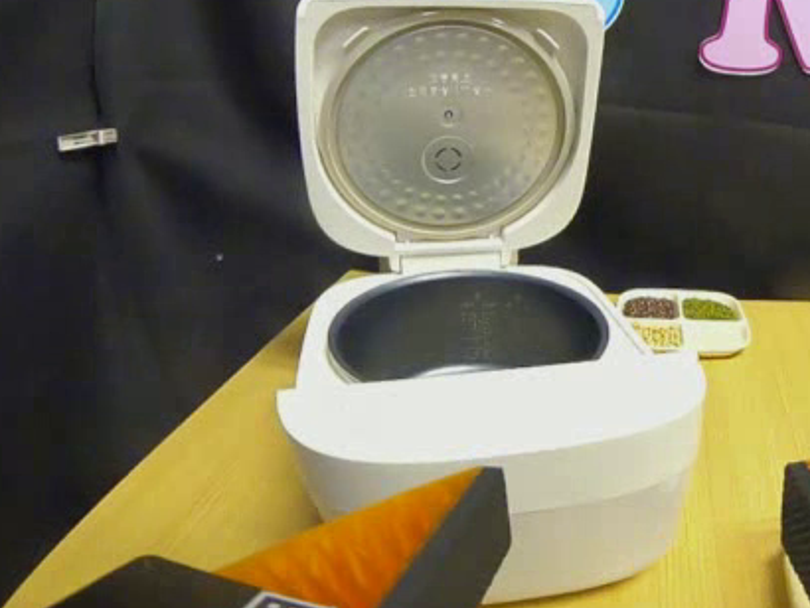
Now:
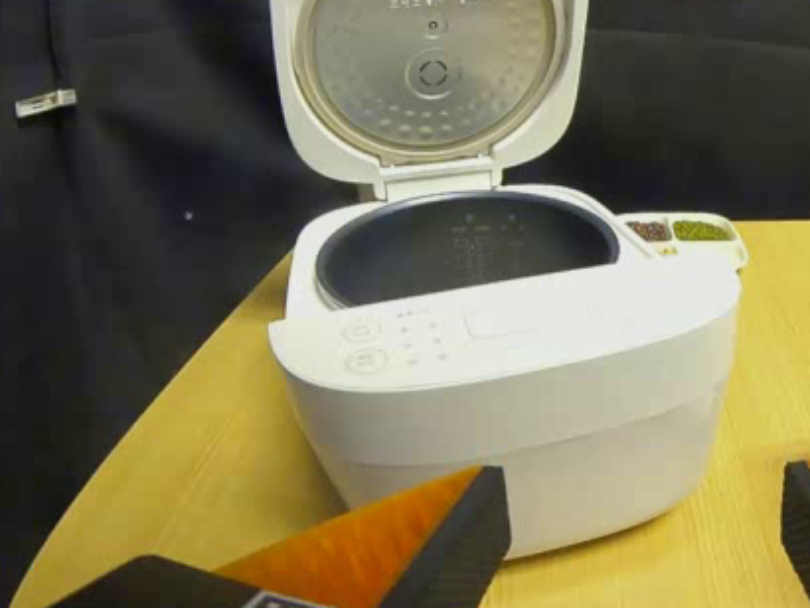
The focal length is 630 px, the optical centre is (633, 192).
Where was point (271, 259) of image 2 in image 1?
[291, 312]
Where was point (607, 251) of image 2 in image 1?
[600, 338]
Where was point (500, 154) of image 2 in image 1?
[511, 237]
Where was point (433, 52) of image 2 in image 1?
[448, 139]
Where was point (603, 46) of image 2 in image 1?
[623, 128]
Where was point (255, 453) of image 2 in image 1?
[261, 491]
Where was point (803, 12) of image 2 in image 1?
out of view
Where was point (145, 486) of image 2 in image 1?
[151, 513]
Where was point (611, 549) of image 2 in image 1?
[579, 603]
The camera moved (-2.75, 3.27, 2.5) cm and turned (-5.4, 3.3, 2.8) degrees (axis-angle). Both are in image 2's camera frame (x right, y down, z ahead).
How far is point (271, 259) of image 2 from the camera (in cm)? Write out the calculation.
Same point in image 1: (291, 312)
Lens distortion: too large to triangulate
Estimated depth ≈ 83.2 cm
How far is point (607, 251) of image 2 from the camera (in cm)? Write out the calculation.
Same point in image 1: (600, 338)
Lens distortion: too large to triangulate
Estimated depth ≈ 42.6 cm
